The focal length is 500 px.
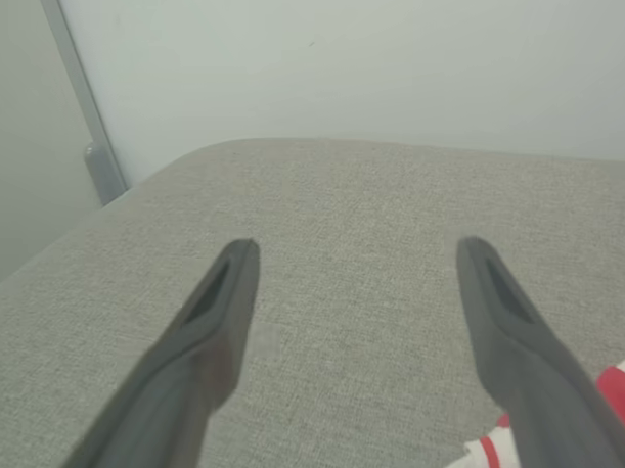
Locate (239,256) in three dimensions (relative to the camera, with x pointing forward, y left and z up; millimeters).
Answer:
(98, 14, -4)

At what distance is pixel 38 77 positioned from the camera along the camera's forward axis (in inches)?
30.34

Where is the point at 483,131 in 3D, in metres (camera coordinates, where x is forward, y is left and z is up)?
(0.610, -0.216, 0.131)

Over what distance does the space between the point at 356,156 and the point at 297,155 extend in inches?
2.34

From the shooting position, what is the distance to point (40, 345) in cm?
30.1

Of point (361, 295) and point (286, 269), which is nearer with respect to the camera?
point (361, 295)

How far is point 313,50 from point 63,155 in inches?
17.67

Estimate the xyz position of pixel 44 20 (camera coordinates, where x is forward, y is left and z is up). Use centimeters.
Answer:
(76.2, 39.0, 31.3)

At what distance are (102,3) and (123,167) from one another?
0.287 meters

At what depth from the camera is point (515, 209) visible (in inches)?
13.03

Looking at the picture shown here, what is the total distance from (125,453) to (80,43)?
87.9cm

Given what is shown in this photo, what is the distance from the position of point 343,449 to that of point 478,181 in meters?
0.243

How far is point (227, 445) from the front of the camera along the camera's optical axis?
223 mm

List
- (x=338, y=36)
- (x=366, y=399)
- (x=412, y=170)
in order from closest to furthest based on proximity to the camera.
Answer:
(x=366, y=399) < (x=412, y=170) < (x=338, y=36)

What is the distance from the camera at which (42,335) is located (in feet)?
1.014

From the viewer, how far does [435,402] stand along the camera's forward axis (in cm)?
21.9

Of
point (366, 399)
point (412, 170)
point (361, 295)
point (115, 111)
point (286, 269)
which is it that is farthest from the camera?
point (115, 111)

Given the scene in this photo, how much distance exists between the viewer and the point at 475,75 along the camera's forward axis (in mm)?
577

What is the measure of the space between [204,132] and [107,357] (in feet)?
1.896

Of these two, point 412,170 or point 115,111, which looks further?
point 115,111

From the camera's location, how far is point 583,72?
1.710 feet

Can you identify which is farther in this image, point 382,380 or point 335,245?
point 335,245

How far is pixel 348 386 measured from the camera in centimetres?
23.4
